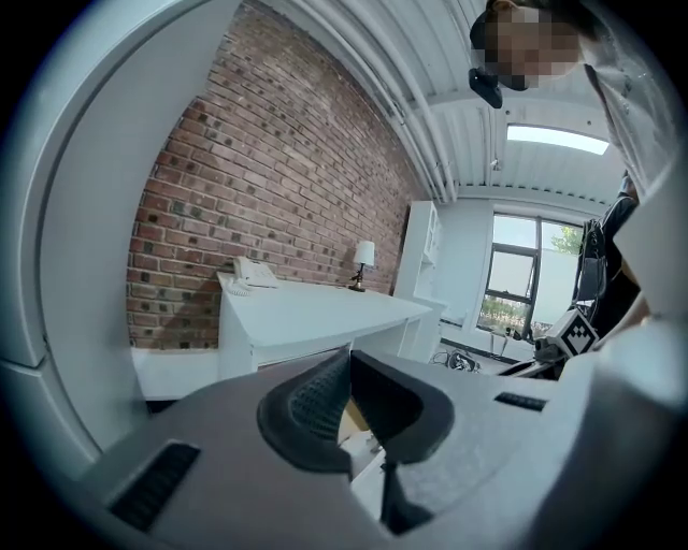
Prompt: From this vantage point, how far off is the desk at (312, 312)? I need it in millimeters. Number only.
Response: 450

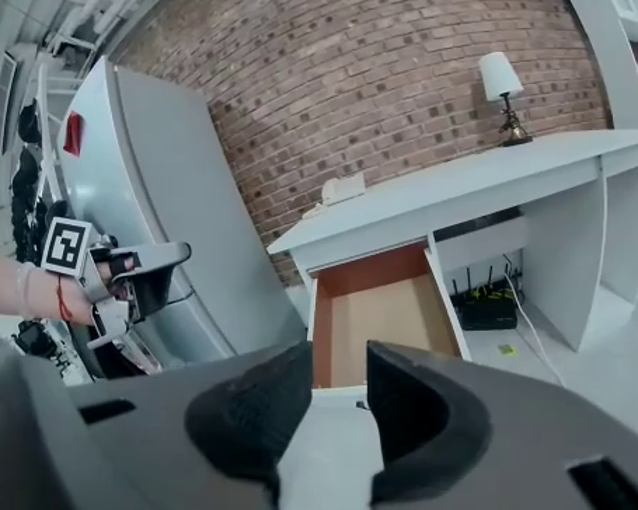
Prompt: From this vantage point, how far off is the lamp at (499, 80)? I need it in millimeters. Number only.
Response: 477

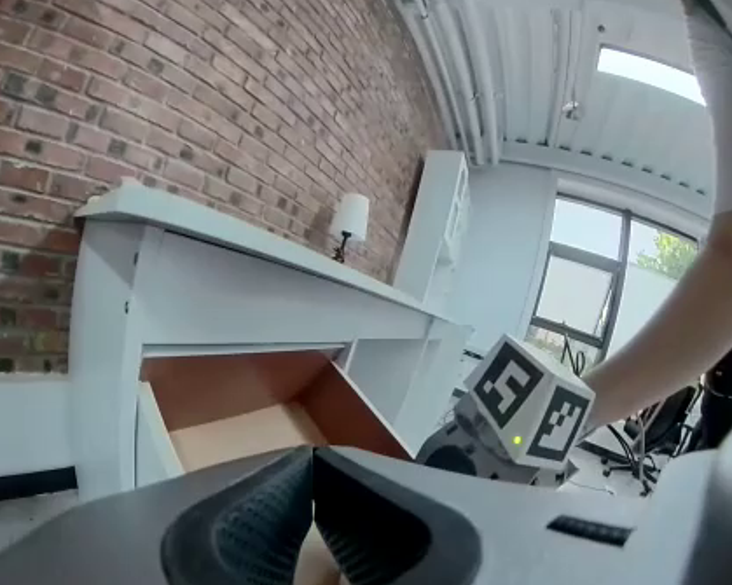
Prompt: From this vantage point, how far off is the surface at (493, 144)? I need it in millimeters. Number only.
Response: 2382

